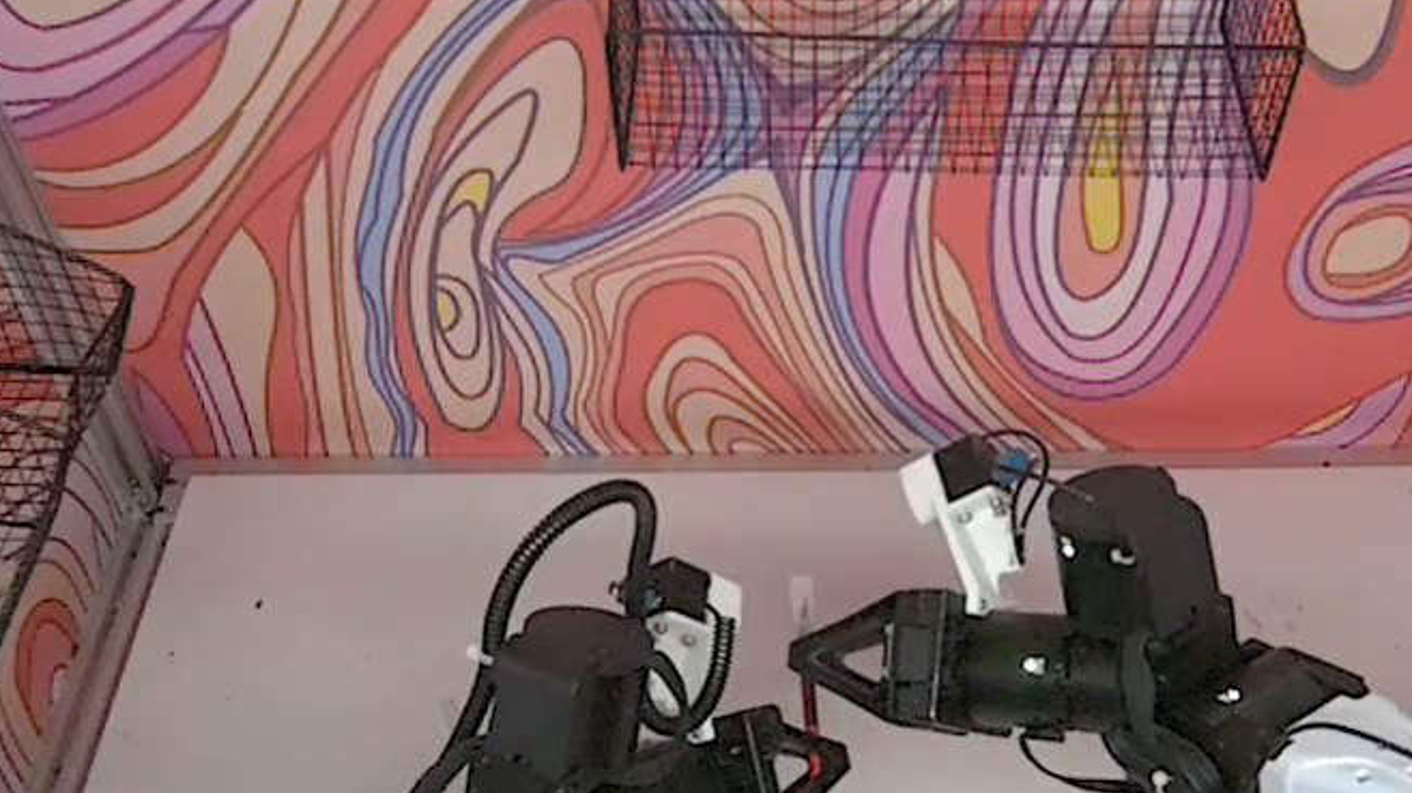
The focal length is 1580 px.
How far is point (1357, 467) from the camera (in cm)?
126.1
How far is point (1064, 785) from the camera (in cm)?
74.8
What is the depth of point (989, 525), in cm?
78.5
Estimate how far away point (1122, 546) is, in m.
0.665
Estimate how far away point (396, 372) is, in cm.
119.8
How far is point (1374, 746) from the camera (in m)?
0.600
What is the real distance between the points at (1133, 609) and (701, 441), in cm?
63.2
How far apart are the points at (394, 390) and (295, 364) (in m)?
0.074
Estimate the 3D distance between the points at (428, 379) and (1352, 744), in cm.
81.7
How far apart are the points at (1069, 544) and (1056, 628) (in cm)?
6.5
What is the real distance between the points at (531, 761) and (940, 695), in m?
0.196
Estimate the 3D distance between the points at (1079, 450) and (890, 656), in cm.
54.7
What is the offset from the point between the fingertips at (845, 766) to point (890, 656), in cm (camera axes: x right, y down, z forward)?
2.1, -5.9, -5.6
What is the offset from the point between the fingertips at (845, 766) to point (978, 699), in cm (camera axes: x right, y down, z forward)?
6.3, -3.9, -7.6
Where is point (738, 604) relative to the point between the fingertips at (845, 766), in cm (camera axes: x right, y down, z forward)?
-5.4, -8.5, -4.0
